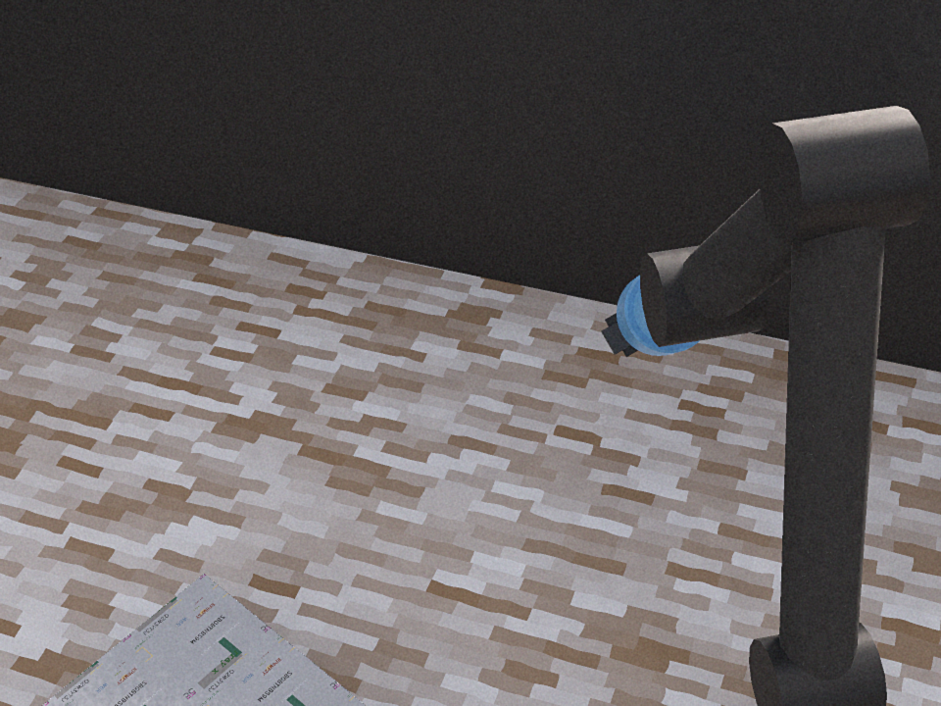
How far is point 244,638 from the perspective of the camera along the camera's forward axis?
0.954 m

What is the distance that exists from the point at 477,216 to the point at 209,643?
0.484m

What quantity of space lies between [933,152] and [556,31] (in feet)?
1.013

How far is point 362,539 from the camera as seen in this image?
3.553ft

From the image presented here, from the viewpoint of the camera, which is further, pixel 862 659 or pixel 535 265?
pixel 535 265

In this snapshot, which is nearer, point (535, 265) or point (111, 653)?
point (111, 653)

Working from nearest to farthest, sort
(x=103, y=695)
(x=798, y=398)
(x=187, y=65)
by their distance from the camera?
(x=798, y=398) → (x=103, y=695) → (x=187, y=65)

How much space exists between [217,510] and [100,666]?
0.196 metres

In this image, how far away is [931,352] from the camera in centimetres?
118.1

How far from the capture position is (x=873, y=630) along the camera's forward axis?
3.305 ft

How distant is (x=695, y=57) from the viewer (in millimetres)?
1061

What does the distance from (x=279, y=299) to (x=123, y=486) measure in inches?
9.90

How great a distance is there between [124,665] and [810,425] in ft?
1.683

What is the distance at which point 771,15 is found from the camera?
3.330 ft

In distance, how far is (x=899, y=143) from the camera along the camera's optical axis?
625 millimetres

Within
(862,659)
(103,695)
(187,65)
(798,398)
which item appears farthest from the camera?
(187,65)

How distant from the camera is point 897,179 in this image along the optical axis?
2.049 feet

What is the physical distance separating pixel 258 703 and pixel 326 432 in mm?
302

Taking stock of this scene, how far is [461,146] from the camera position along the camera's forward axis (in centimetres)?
120.2

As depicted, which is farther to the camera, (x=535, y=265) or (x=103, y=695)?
(x=535, y=265)

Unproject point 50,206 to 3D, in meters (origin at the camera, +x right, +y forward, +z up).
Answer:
(-0.434, 1.404, 0.152)

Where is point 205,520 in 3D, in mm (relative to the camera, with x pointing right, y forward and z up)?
(-215, 1102, -136)

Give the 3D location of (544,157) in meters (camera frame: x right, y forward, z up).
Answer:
(0.064, 1.179, 0.170)
